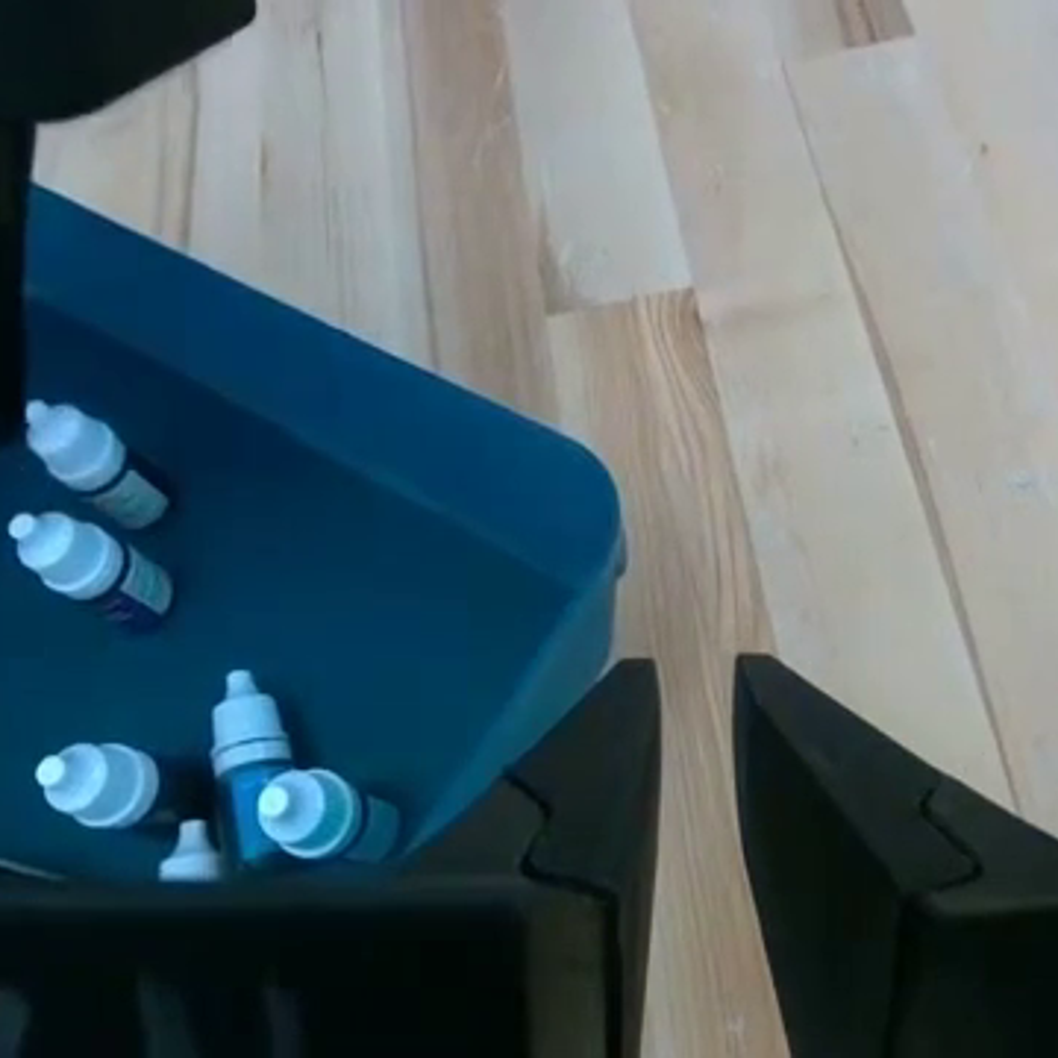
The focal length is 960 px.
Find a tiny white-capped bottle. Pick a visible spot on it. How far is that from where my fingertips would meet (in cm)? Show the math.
Where the fingertips would meet: pixel (703, 703), depth ≈ 11.0 cm
Tiny white-capped bottle: pixel (89, 568), depth ≈ 22.3 cm
Forward = object depth - fingertip depth = 22.3 - 11.0 = 11.3 cm
Right of the fingertips ≈ -13.4 cm
Down from the fingertips ≈ -1.2 cm
Total distance = √(forward² + right² + down²) = √(11.3² + (-13.4)² + (-1.2)²) = 17.6 cm
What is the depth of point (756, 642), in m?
0.234
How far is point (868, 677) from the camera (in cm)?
22.6
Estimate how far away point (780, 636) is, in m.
0.233
